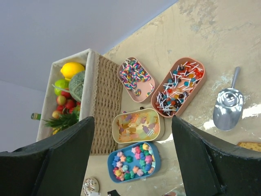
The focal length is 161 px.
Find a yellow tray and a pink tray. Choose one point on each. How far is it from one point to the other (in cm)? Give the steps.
Yellow tray: pixel (137, 126), depth ≈ 56.5 cm
Pink tray: pixel (134, 77), depth ≈ 60.0 cm
Difference across the image ≈ 17.4 cm
Depth difference = 60.0 − 56.5 = 3.5 cm
Straight-line distance = √(difference across the image² + depth difference²) = √(17.4² + 3.5²) = 17.7 cm
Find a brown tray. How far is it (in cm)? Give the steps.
Pixel: (177, 87)
Opposite edges: (160, 114), (197, 61)
Size in the image = √((197 − 160)² + (114 − 61)²) = 65 px
Actual size ≈ 19.0 cm
Distance from the camera = focal length × actual size / size in the image = 161 × 19.0 / 65 = 47.1 cm
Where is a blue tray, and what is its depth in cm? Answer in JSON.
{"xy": [132, 162], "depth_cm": 54.7}
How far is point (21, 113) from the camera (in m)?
0.837
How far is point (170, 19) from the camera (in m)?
0.595
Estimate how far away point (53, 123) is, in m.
0.517
